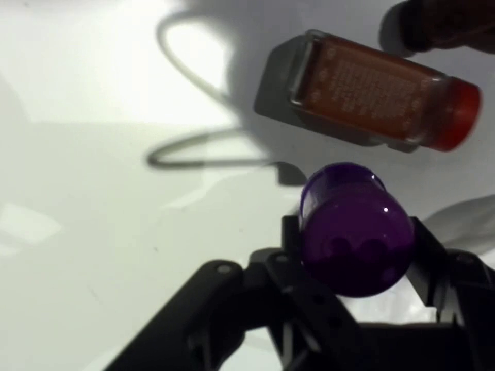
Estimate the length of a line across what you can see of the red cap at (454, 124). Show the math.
Actual size ≈ 4.0 cm
Endpoints: (445, 151), (469, 83)
Size in the image = √((469 - 445)² + (151 - 83)²) = 72 px
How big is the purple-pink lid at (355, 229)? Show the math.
Actual size ≈ 6.0 cm
Endpoints: (354, 164), (358, 297)
Size in the image = √((358 - 354)² + (297 - 164)²) = 133 px
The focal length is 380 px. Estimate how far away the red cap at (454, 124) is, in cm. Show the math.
Depth = focal length · actual size / size in the image = 380 · 4.0 / 72 = 21.1 cm
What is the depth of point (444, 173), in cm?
27.1
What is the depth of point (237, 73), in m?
0.24
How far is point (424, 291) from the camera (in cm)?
14.0
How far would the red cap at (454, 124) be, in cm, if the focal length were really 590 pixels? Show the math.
Depth = focal length · actual size / size in the image = 590 · 4.0 / 72 = 32.8 cm
